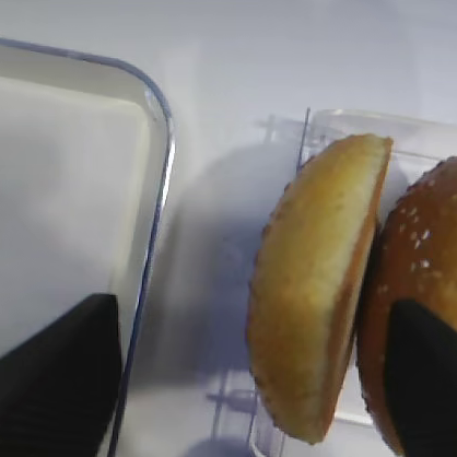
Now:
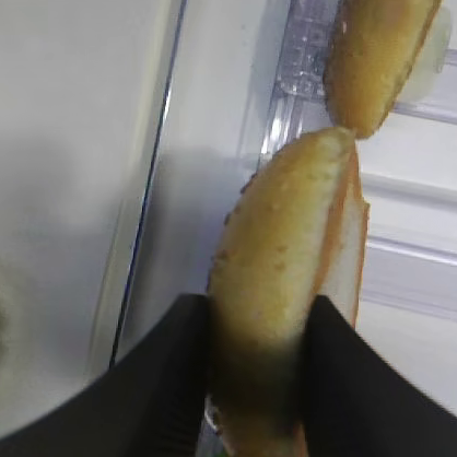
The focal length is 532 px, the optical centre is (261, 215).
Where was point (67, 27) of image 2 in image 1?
[15, 251]
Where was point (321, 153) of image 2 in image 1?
moved
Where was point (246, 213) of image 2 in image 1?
moved
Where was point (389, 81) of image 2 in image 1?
hidden
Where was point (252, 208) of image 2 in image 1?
moved
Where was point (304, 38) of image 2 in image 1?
hidden
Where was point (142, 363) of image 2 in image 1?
on the gripper
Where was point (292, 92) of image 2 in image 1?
hidden
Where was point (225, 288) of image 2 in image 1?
moved
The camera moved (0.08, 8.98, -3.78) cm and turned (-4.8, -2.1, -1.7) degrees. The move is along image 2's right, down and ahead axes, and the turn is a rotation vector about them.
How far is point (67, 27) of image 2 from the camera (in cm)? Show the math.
Same point in image 1: (15, 251)
Lens distortion: small
With the camera's turn undone = (15, 251) rotated by (4.8, 2.1, 1.7) degrees = (38, 199)
Parallax in y = 199 - 27 = 172 px
Pixels from centre = 199 - 215 = -16 px
Depth = (focal length * move down - pixels from centre * move ahead) / parallax = (532 * 8.98 - (-16) * (-3.78)) / 172 = (4777.36 - 60.48) / 172 = 4716.88 / 172 = 27.4 cm
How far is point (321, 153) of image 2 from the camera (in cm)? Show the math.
Same point in image 1: it moved, so can't triangulate
Estimated depth ≈ 12.1 cm
